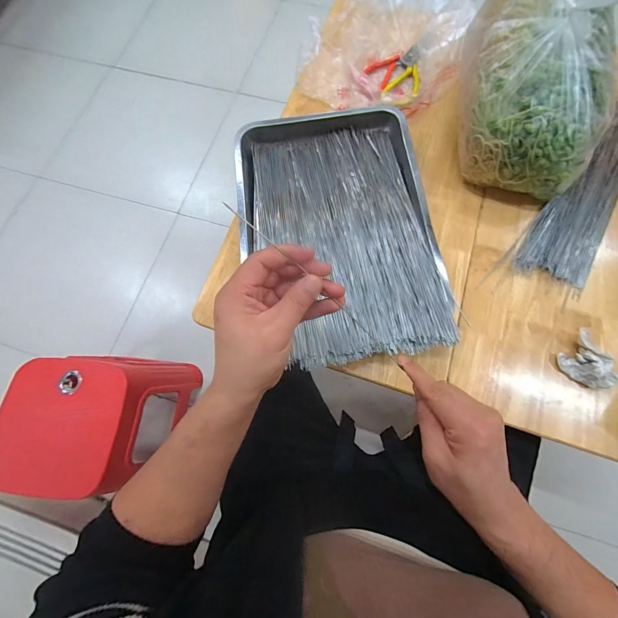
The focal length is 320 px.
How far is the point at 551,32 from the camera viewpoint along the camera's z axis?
384 mm

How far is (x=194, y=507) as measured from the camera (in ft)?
1.011

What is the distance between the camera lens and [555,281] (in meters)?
0.452

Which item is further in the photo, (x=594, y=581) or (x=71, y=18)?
(x=71, y=18)

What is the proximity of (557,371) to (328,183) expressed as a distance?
42.9 centimetres

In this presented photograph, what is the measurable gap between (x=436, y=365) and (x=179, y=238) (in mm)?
947

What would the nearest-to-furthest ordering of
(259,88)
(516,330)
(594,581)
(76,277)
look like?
(594,581), (516,330), (76,277), (259,88)

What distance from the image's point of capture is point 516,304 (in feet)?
1.488

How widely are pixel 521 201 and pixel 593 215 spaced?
4.18 inches

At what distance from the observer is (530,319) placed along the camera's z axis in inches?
17.56

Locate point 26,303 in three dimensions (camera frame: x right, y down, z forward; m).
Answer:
(-0.956, -0.026, 1.126)

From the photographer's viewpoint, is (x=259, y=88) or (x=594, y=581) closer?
(x=594, y=581)

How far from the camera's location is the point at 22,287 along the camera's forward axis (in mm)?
1131

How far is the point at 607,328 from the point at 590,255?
0.112 m

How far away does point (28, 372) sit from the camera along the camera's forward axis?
27.31 inches

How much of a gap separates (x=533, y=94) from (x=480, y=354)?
1.169ft

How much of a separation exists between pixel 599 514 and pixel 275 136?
4.427 feet

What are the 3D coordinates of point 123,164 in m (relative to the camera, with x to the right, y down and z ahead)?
(-0.677, -0.536, 1.168)

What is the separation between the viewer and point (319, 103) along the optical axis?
56.9 cm

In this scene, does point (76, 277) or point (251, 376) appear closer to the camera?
point (251, 376)

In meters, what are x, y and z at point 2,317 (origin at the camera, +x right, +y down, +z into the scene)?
(-1.042, 0.023, 1.139)

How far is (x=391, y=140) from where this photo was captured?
1.713 ft

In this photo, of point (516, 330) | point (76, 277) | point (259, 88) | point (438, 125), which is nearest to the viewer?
point (516, 330)
